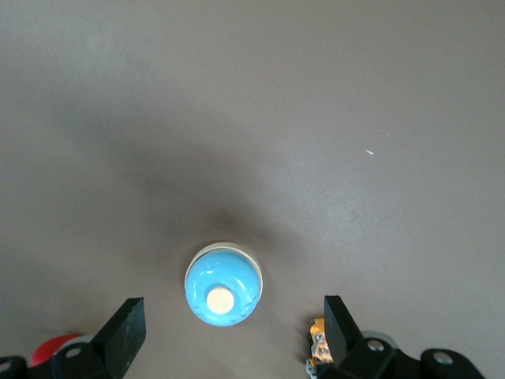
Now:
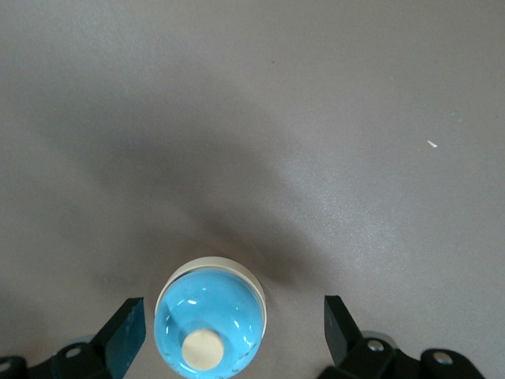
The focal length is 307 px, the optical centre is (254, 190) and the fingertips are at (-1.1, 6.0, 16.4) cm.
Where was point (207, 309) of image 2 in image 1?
[221, 275]
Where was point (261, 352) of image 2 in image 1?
[261, 308]
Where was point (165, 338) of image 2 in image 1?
[194, 297]
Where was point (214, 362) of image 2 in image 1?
[228, 307]
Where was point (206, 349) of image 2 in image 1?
[222, 299]
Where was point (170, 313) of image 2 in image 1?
[196, 280]
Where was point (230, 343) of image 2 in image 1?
[238, 296]
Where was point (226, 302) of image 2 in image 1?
[234, 271]
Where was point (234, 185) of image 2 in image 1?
[233, 189]
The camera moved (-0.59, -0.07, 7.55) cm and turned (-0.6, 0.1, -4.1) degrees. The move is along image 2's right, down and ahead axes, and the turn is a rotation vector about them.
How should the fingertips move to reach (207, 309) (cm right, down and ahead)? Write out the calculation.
In image 1: (221, 275)
Lens distortion: small
With the camera's turn undone = (221, 275) rotated by (0.6, -0.1, 4.1) degrees = (215, 269)
Parallax in y = 269 − 309 = -40 px
Pixels from centre = 269 − 190 = 79 px
Depth = (focal length × move down − pixels from centre × move ahead) ÷ parallax = (307 × (-0.07) − 79 × 7.55) ÷ (-40) = (-21.49 − 596.45) ÷ (-40) = -617.94 ÷ (-40) = 15.4 cm
Right of the camera = (x − centre x) × depth ÷ focal length = (207 − 254) × 15.4 ÷ 307 = -2.4 cm
Down from the camera = (y − centre y) × depth ÷ focal length = (309 − 190) × 15.4 ÷ 307 = 6.0 cm
From the fingertips = (right, down, depth) − fingertips = (-2.4, 6.0, 15.4) − (-1.1, 6.0, 16.4) = (-1.3, 0.0, -1.0) cm
Between the fingers? yes
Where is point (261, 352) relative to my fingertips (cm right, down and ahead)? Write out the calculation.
In image 1: (261, 308)
Lens distortion: small
With the camera's turn undone = (261, 308) rotated by (0.6, -0.1, 4.1) degrees = (252, 305)
Parallax in y = 305 − 352 = -47 px
Pixels from centre = 305 − 190 = 115 px
Depth = (focal length × move down − pixels from centre × move ahead) ÷ parallax = (307 × (-0.07) − 115 × 7.55) ÷ (-47) = (-21.49 − 868.25) ÷ (-47) = -889.74 ÷ (-47) = 18.9 cm
Right of the camera = (x − centre x) × depth ÷ focal length = (261 − 254) × 18.9 ÷ 307 = 0.4 cm
Down from the camera = (y − centre y) × depth ÷ focal length = (352 − 190) × 18.9 ÷ 307 = 10.0 cm
From the fingertips = (right, down, depth) − fingertips = (0.4, 10.0, 18.9) − (-1.1, 6.0, 16.4) = (1.5, 4.0, 2.5) cm
Between the fingers? no
